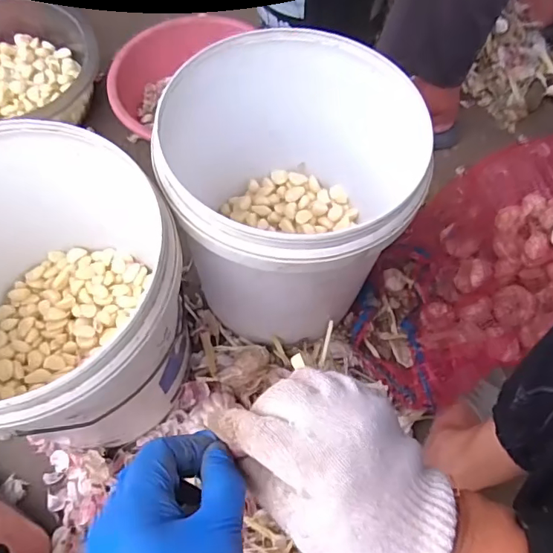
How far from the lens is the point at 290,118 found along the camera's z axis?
687mm

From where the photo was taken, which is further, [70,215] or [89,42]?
[89,42]

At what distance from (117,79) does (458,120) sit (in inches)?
25.72

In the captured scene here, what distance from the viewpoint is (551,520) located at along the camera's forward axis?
0.885ft

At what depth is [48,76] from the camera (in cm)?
93.6

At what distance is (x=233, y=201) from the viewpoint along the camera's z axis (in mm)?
795

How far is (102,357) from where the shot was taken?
0.42 m

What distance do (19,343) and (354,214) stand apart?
51.9 cm

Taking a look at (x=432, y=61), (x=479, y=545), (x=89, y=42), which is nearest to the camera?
(x=479, y=545)

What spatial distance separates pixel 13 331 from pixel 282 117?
1.561 feet

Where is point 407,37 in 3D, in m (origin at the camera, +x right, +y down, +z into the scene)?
(0.199, -0.362, 0.739)

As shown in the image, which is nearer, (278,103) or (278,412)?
(278,412)

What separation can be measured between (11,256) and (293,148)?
0.43m

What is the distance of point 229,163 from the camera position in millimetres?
748

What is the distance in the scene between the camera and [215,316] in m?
0.79

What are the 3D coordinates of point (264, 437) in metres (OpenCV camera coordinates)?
(-0.007, 0.092, 0.279)

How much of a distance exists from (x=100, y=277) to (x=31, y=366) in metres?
0.15

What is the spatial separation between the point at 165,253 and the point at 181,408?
340 millimetres

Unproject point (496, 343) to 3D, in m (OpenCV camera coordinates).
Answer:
(0.334, 0.102, 0.740)

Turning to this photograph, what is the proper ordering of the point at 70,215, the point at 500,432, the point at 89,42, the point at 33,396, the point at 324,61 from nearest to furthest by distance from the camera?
the point at 33,396 < the point at 500,432 < the point at 324,61 < the point at 70,215 < the point at 89,42

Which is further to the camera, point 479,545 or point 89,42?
point 89,42

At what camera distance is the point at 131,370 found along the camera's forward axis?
528mm

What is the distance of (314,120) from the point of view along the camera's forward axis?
687 millimetres
